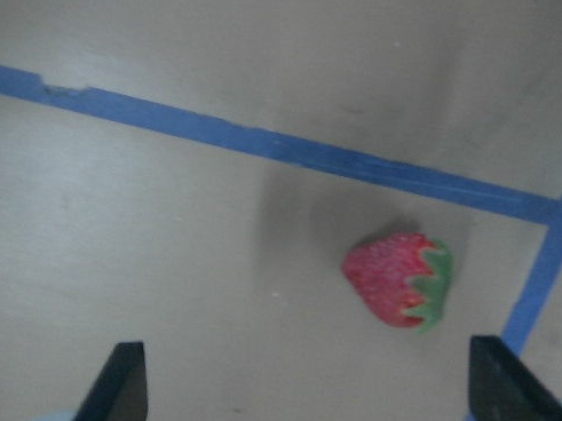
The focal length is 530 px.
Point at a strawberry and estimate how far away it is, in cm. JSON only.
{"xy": [397, 272], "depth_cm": 16.9}
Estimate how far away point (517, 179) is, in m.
0.184
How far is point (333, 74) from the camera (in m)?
0.178
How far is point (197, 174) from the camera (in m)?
0.188
